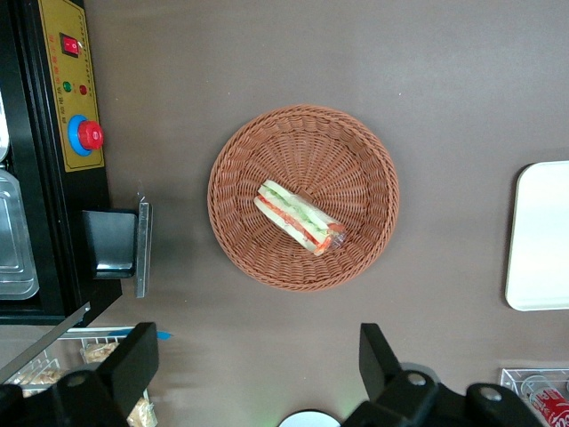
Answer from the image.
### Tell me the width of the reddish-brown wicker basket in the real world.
11.5 inches

